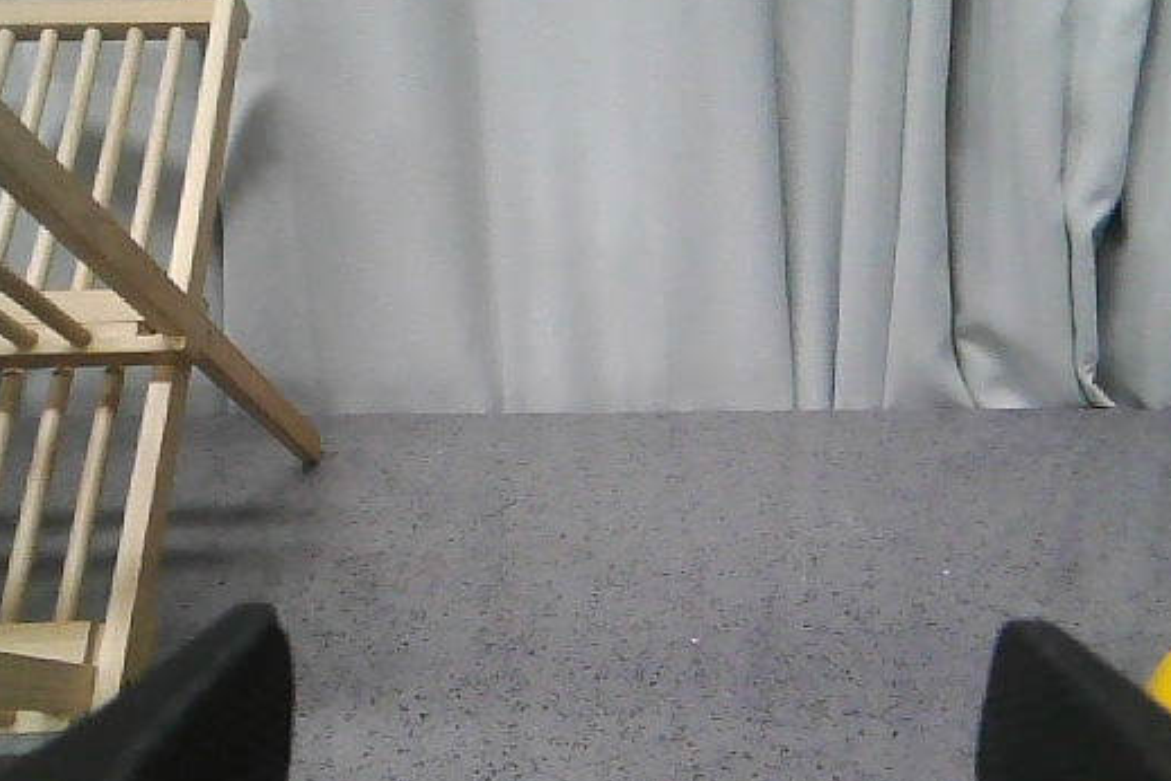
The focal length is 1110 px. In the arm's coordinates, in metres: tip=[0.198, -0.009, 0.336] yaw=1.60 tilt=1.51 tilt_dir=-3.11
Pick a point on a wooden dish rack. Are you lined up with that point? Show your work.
Wooden dish rack: at (59, 350)
Where the gripper would land if lowered vertically: below the image
Gap right in the image ≈ -0.243 m
Gap up in the image ≈ 0.345 m
Image right, in the arm's axes = (cos(yaw), sin(yaw)) = (cos(1.60), sin(1.60)) = (-0.029, 1.000)
Image up, in the arm's axes = (-sin(yaw), cos(yaw)) = (-1.000, -0.029)
Move = gap right * image right + gap up * image up = -0.243 * (-0.029, 1.000) + 0.345 * (-1.000, -0.029) = (-0.338, -0.253) m
New position = tip + move = (0.198, -0.009) + (-0.338, -0.253) = (-0.140, -0.262) m
Length of the move = sqrt((-0.338)^2 + (-0.253)^2) = 0.422 m
Lined up (within 0.02 m)? 0.422 >= 0.02, so no
